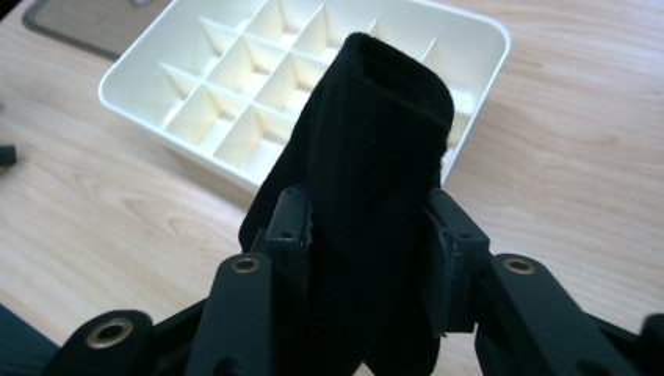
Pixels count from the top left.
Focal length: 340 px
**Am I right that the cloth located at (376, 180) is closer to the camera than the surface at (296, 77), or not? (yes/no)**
yes

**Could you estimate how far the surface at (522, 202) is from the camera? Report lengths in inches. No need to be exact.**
11 inches

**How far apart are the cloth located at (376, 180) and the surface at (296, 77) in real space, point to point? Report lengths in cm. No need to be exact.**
30 centimeters

